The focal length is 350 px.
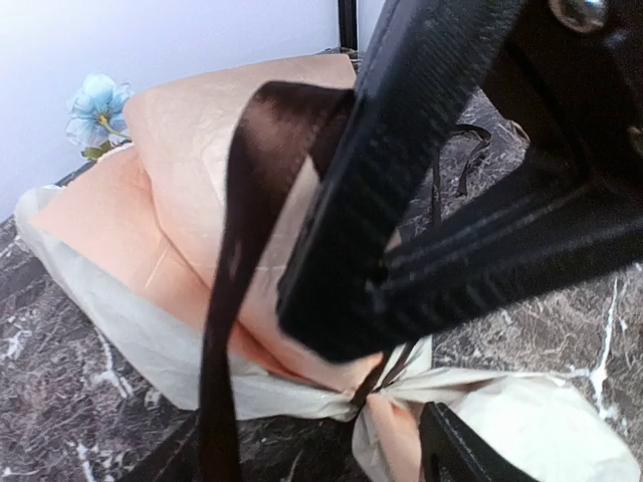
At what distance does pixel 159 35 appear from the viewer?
1.389 feet

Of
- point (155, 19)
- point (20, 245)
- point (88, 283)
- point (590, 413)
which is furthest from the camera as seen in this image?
point (155, 19)

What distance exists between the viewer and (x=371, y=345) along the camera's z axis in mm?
55

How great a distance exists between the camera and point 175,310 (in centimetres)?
12.3

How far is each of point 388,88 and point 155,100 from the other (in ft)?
0.398

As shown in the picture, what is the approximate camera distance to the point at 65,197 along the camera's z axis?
0.125 meters

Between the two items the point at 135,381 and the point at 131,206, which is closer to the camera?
the point at 131,206

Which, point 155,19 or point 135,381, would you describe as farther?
point 155,19

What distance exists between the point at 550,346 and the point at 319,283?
8.48 inches

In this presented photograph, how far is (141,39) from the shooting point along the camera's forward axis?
40.6 cm

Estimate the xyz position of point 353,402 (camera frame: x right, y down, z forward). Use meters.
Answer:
(0.018, 0.072, 0.144)

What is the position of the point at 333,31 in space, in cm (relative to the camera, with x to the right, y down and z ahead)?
(4.5, -47.0, 67.1)

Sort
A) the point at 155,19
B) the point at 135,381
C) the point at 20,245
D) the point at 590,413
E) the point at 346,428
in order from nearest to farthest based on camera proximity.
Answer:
the point at 590,413
the point at 346,428
the point at 135,381
the point at 20,245
the point at 155,19

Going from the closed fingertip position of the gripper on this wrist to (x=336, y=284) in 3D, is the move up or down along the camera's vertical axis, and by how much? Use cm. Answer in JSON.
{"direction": "up", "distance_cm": 4.8}

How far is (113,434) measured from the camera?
0.550ft

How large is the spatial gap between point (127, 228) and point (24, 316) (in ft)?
0.728

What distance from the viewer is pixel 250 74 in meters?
0.127

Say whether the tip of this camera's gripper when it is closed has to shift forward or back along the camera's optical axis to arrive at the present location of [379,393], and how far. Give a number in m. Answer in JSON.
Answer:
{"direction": "forward", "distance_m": 0.055}

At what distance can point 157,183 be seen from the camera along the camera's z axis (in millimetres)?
131

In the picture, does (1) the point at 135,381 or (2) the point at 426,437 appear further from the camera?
(1) the point at 135,381

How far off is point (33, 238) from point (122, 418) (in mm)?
127

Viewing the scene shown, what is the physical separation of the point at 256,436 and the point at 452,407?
0.109 m

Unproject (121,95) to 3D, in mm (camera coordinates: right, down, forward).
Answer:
(-162, -124, 242)

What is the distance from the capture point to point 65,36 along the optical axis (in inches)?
12.66

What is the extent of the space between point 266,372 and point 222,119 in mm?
103

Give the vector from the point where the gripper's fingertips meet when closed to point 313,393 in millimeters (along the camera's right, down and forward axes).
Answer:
(-2, 11, 46)

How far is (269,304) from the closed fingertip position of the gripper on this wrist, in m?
0.053
